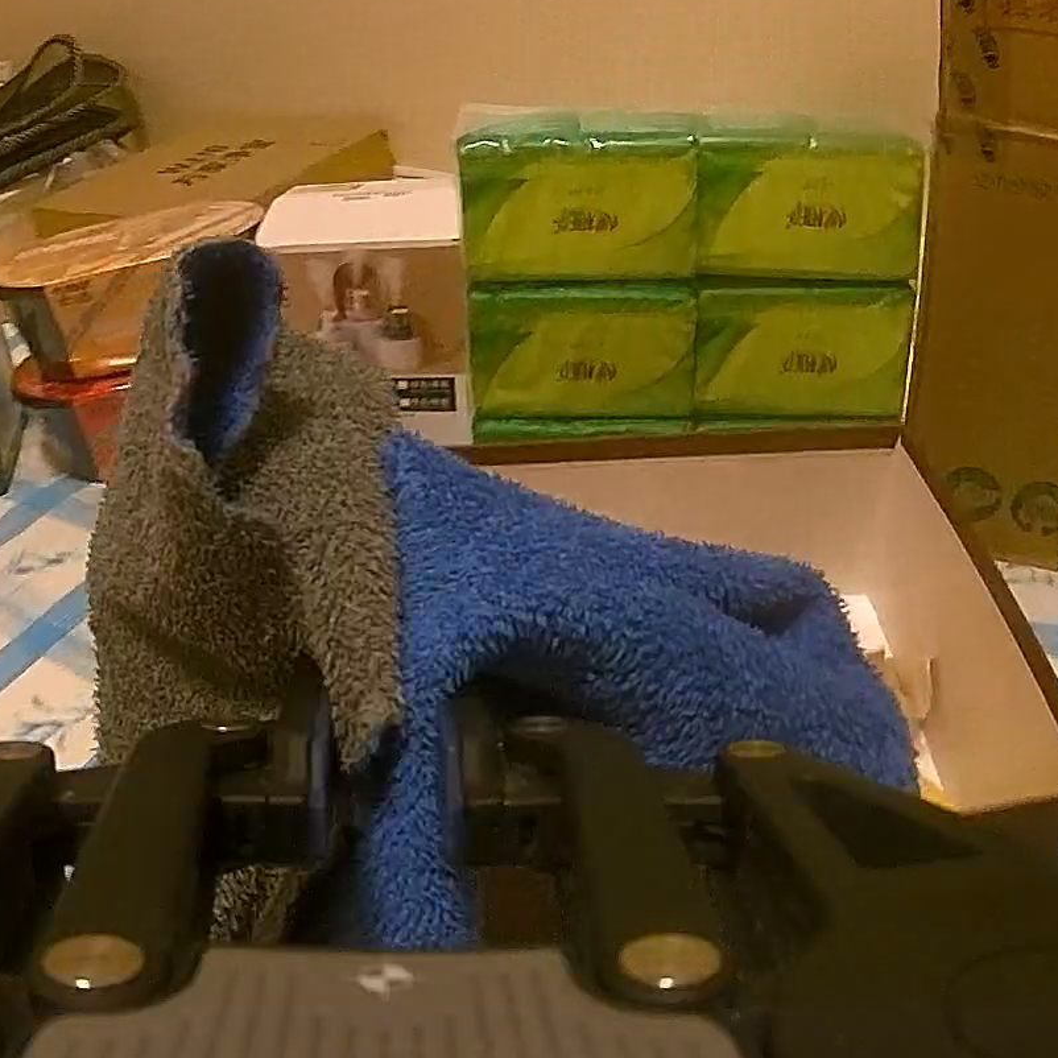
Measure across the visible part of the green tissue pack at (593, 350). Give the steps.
Real size ≈ 12.8 cm
Opposite edges: (471, 352), (692, 350)
Size in pixels = √((692 − 471)² + (352 − 350)²) = 221 px
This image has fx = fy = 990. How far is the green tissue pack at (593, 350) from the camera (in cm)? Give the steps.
Distance = focal length × real size / size in pixels = 990 × 12.8 / 221 = 57.3 cm
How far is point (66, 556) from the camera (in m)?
0.645
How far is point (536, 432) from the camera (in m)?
0.581
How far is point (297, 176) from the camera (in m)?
1.070
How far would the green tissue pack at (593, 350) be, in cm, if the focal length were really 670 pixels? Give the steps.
Distance = focal length × real size / size in pixels = 670 × 12.8 / 221 = 38.8 cm
